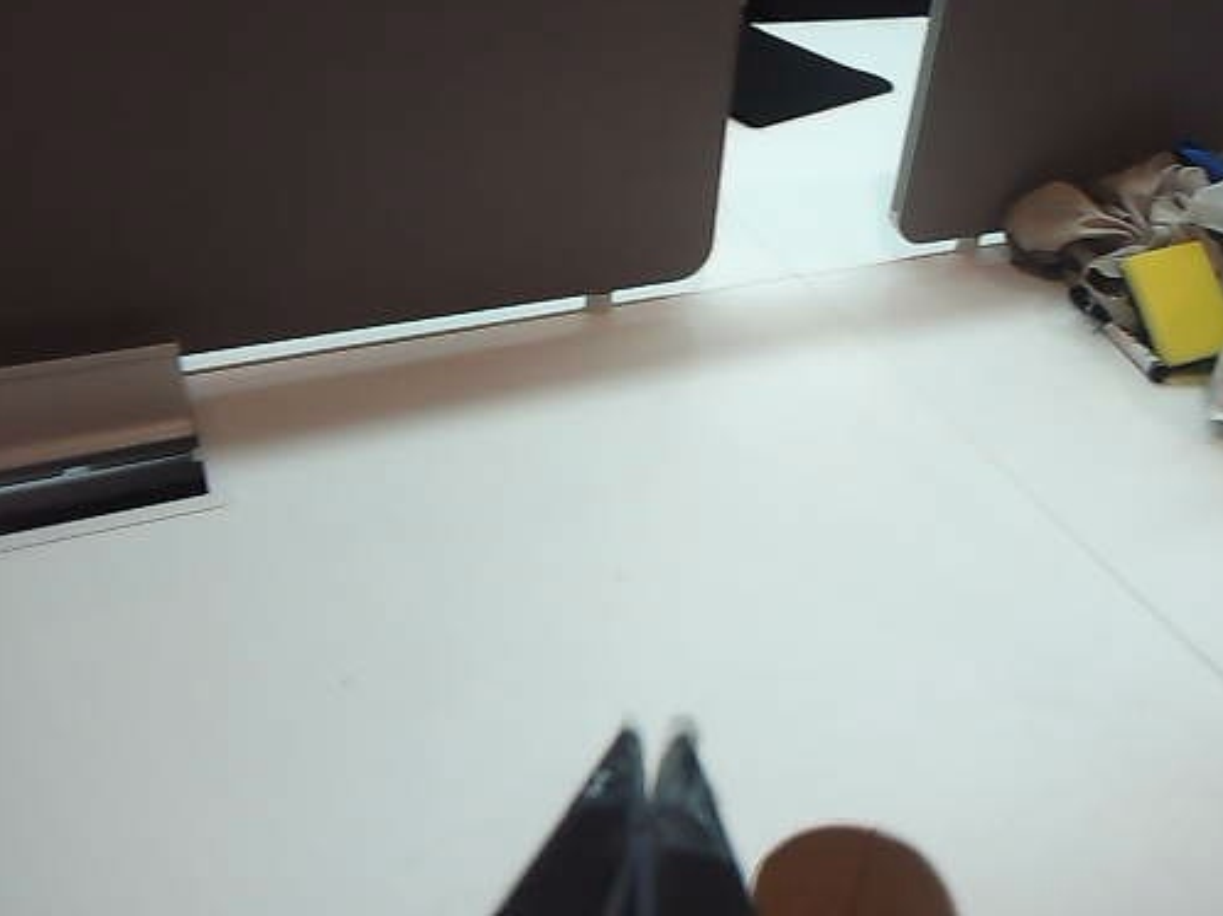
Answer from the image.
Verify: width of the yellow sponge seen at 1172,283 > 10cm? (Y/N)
N.
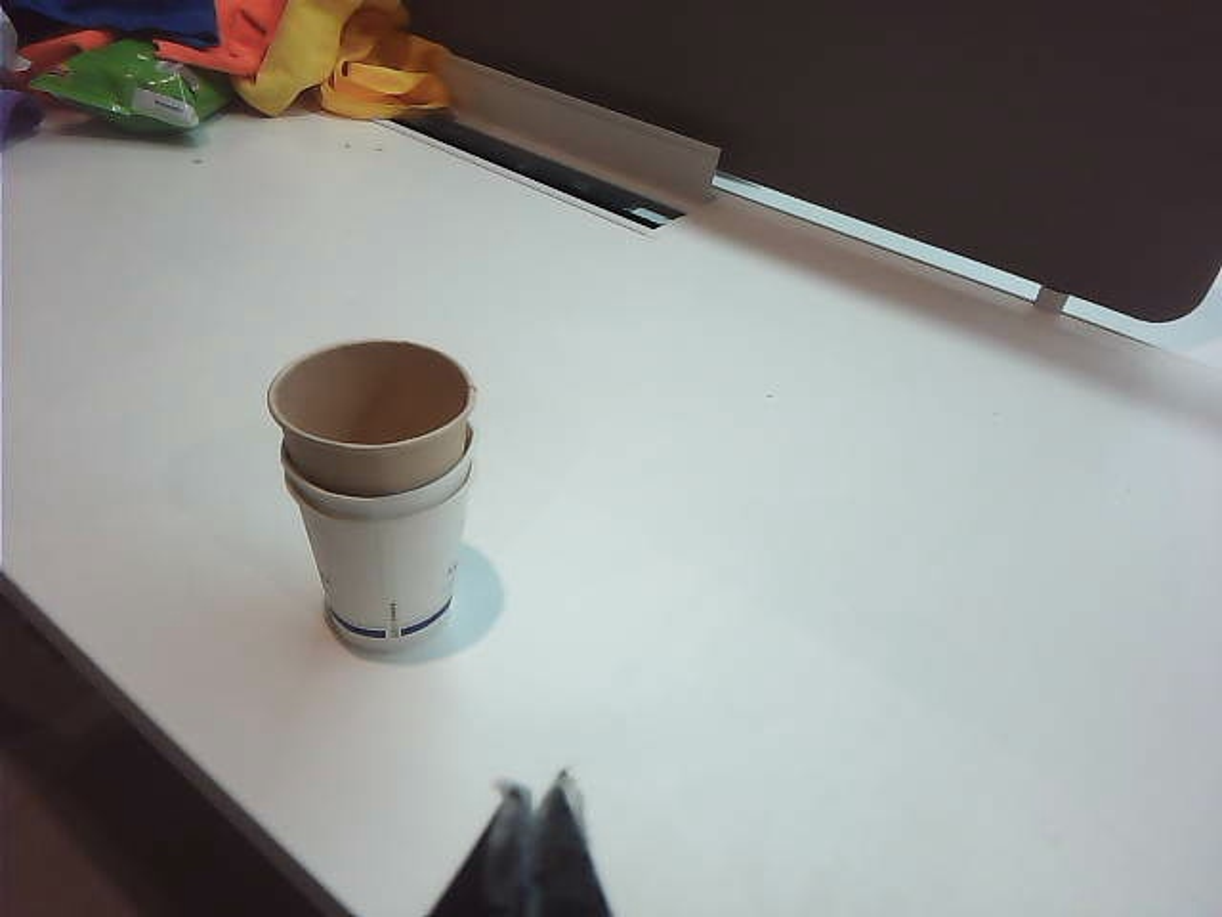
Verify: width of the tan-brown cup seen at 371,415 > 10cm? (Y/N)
N.
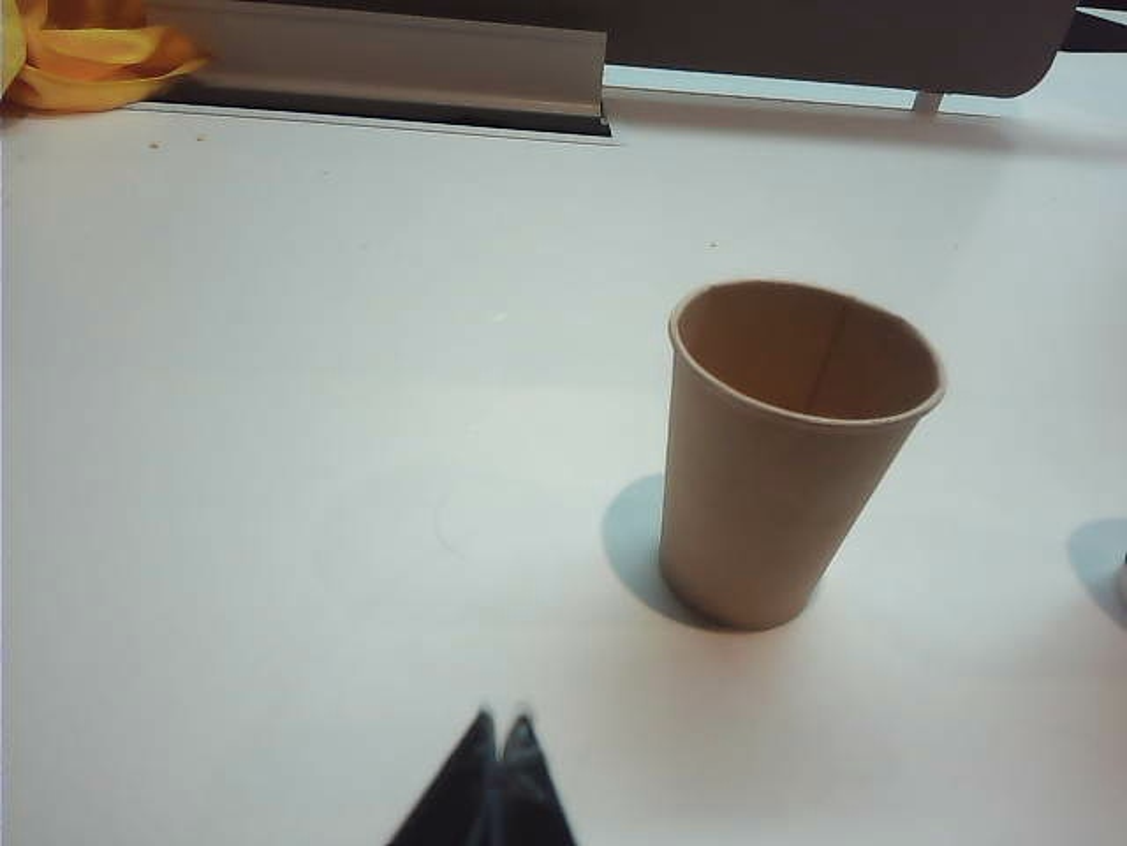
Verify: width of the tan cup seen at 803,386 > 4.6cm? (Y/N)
Y.
